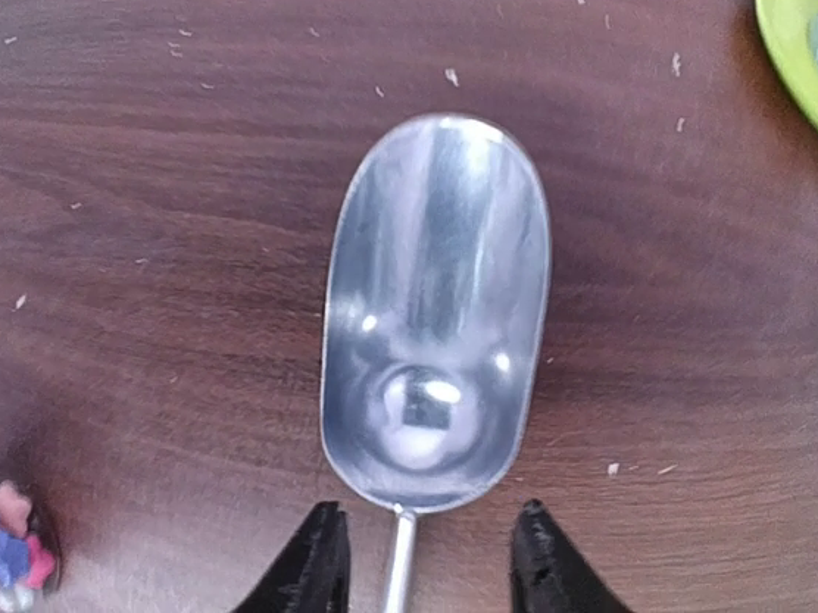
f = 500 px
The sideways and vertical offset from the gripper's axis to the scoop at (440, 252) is 0.3 centimetres right and 3.7 centimetres up.
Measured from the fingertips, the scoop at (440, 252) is 6.6 centimetres away.
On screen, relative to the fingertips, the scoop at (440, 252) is higher.
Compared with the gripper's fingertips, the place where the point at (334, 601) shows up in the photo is lower.
